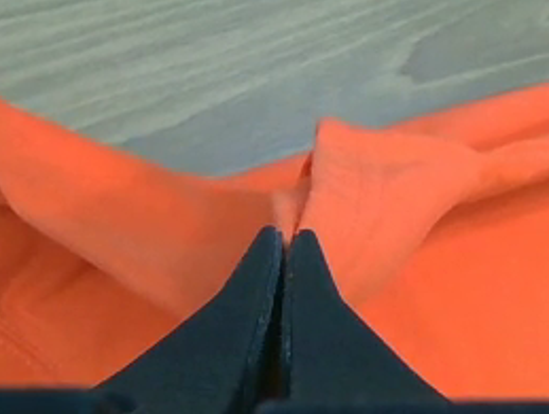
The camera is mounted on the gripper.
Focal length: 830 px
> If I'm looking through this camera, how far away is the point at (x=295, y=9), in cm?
I'd estimate 40.3 cm.
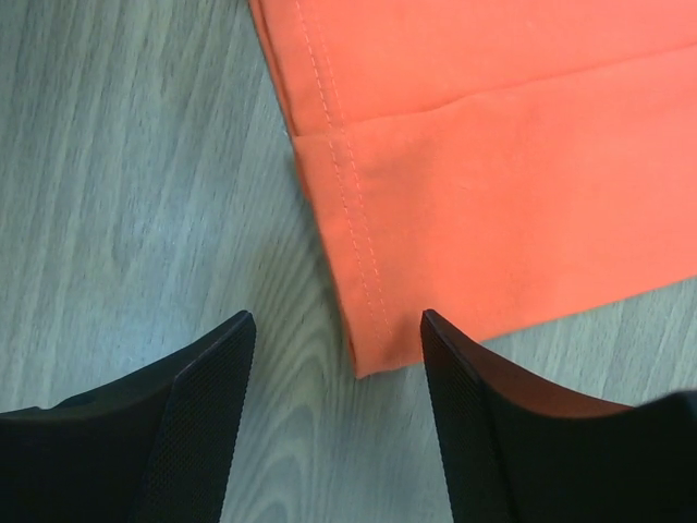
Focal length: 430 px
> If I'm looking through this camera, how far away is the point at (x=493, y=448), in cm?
I'd estimate 7.6 cm.
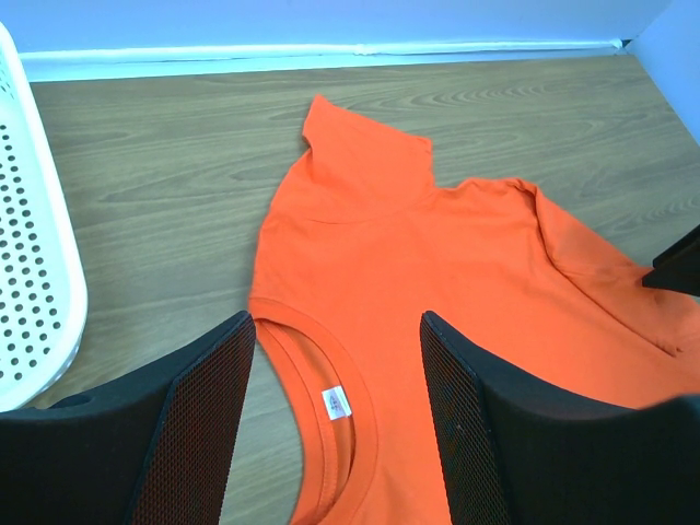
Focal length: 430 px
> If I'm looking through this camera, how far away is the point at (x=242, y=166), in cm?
I'd estimate 45.1 cm.
